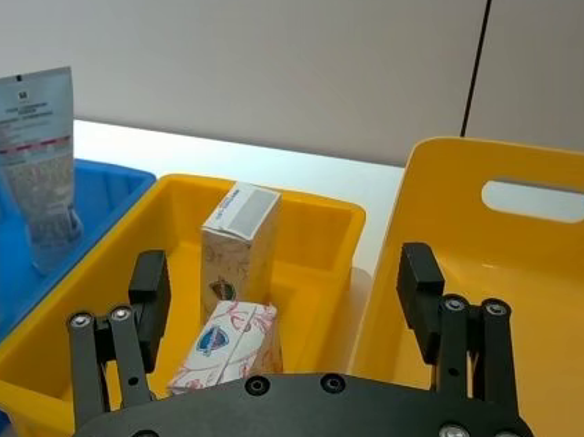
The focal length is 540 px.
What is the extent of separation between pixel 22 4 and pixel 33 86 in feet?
1.146

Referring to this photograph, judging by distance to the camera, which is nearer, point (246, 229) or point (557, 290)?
point (246, 229)

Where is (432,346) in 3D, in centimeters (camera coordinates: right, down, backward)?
(3.8, 3.5, -15.0)

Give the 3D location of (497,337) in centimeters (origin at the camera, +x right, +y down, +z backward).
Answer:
(5.4, 3.1, -14.7)

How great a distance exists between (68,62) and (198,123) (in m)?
0.180

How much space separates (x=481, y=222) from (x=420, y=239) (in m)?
0.050

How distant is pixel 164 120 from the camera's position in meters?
0.664

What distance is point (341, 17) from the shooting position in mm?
526

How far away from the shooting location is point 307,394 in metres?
0.119

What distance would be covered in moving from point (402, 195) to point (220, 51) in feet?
0.991

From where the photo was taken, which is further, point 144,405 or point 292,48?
point 292,48

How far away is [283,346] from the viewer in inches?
15.71

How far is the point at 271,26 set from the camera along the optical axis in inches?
21.83

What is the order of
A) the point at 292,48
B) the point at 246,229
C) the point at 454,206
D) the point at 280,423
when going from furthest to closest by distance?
the point at 292,48 > the point at 454,206 > the point at 246,229 > the point at 280,423

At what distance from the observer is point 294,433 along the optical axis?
0.361ft

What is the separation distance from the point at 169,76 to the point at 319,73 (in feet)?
0.594

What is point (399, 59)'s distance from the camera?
0.539m

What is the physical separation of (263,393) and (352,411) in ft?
0.066

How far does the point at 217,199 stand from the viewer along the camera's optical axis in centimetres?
45.4

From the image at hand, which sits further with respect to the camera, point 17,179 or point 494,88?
point 494,88

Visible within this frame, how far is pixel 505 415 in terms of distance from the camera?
116 mm

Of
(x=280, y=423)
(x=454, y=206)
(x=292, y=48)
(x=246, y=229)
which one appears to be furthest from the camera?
(x=292, y=48)

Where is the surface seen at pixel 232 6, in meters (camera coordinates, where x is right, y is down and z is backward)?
(-0.062, -0.220, -0.551)
